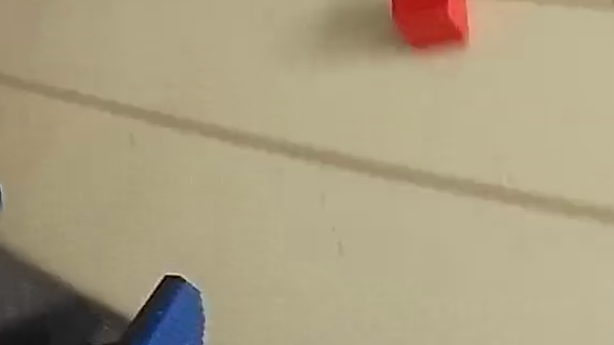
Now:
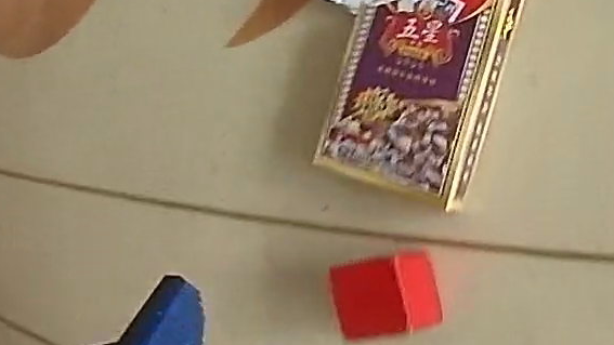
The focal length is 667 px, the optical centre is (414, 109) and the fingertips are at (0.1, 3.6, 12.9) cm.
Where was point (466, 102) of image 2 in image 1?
out of view
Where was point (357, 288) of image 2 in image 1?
out of view
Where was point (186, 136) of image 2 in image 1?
out of view
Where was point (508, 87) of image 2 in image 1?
out of view
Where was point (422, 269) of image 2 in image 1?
out of view
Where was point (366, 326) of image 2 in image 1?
[410, 30]
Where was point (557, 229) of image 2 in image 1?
out of view
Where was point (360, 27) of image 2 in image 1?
out of view
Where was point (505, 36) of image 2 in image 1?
out of view
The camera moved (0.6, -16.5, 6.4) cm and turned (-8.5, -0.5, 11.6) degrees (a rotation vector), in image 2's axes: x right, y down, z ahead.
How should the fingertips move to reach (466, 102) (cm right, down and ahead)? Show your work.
In image 1: out of view, so can't triangulate
Depth: about 23.9 cm
Right of the camera = (x - centre x) * depth / focal length = (466 - 414) * 23.9 / 667 = 1.9 cm
Down from the camera = (y - centre y) * depth / focal length = (102 - 109) * 23.9 / 667 = -0.3 cm
From the fingertips = (right, down, depth) - fingertips = (1.9, -0.3, 23.9) - (0.1, 3.6, 12.9) = (1.8, -3.9, 11.0) cm
Between the fingers? no
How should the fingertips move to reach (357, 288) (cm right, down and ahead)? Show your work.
In image 1: out of view, so can't triangulate
Depth: about 23.7 cm
Right of the camera: about -2.1 cm
Down from the camera: about 6.5 cm
From the fingertips = (right, down, depth) - fingertips = (-2.1, 6.5, 23.7) - (0.1, 3.6, 12.9) = (-2.2, 2.9, 10.8) cm
Between the fingers? no
